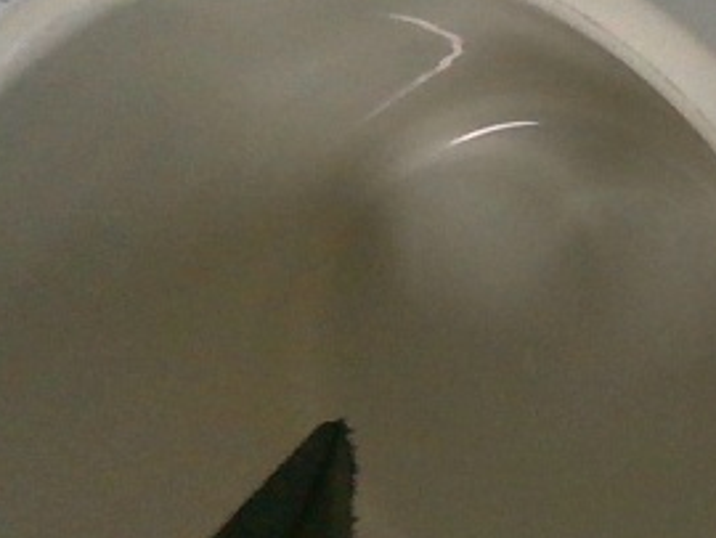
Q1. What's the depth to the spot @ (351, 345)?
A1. I'd say 172 mm.

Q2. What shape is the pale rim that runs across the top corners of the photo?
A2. Curved, like part of a circle

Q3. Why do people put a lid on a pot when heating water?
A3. A lid traps heat and steam, so the water boils sooner.

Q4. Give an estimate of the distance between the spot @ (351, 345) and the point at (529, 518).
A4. Close to 39 mm.

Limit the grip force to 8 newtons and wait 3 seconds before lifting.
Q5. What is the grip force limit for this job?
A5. 8 newtons

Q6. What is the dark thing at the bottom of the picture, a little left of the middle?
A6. It looks like the pointed tip of the gripper's finger.

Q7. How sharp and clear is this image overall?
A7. Dim, grainy and rather blurry

